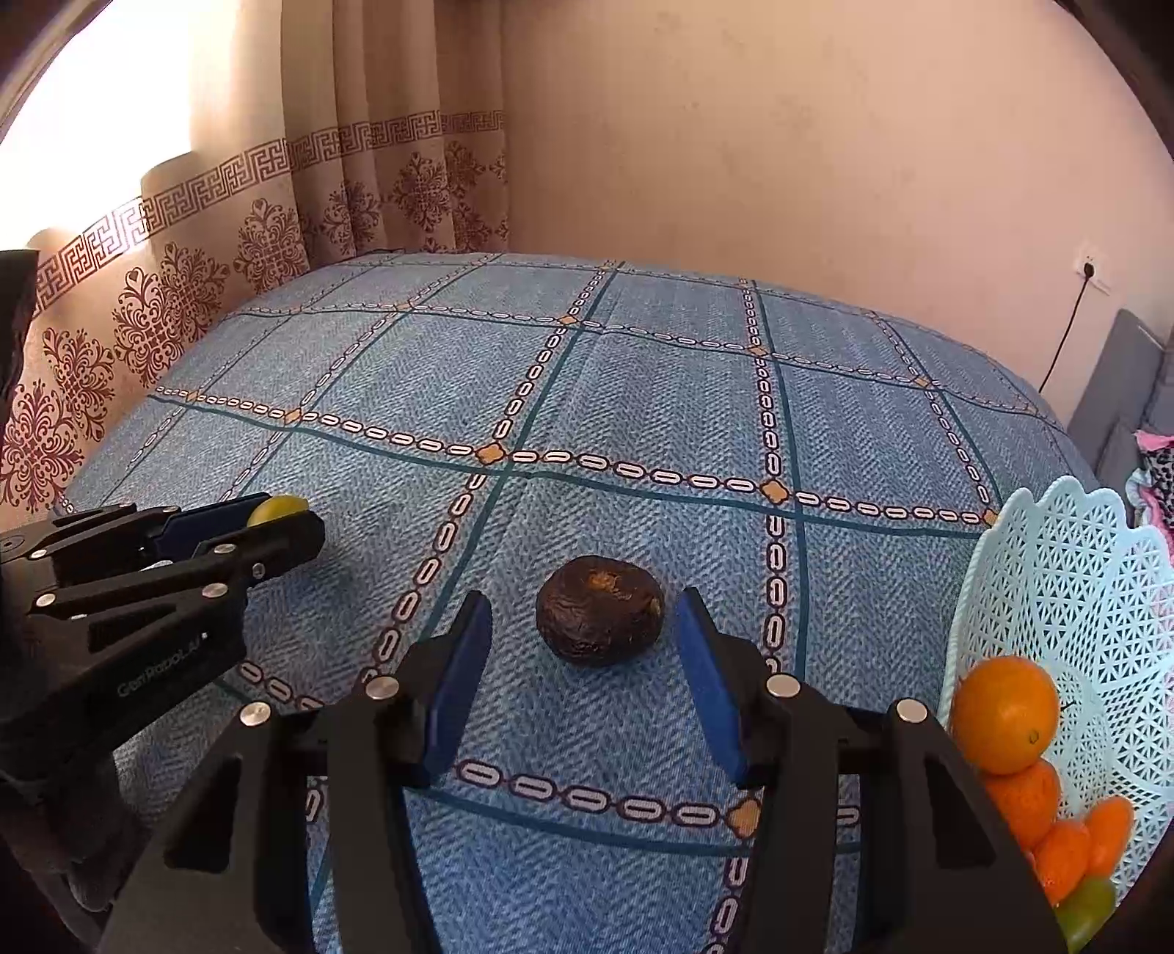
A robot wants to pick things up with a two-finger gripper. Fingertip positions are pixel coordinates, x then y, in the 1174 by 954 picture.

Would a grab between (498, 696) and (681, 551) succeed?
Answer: Yes

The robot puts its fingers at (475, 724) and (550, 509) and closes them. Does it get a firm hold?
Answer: No

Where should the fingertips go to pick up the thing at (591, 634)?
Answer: [[504, 613], [691, 619]]

